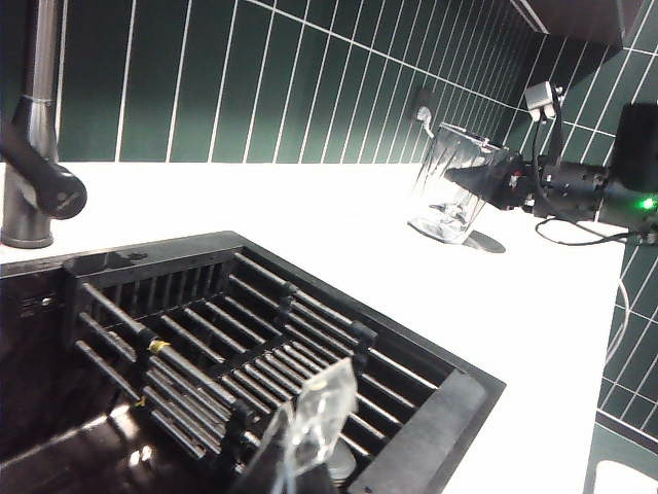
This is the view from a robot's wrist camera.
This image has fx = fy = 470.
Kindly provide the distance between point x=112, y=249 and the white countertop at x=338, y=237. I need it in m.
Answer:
Roughly 0.357 m
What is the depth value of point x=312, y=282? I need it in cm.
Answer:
Roughly 55.5 cm
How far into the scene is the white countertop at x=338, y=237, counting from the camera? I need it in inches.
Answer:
Roughly 29.8 in
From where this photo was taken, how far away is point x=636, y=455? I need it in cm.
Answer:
Roughly 187.3 cm
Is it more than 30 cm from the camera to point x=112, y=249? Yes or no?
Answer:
Yes
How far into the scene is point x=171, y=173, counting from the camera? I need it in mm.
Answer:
Roughly 658 mm
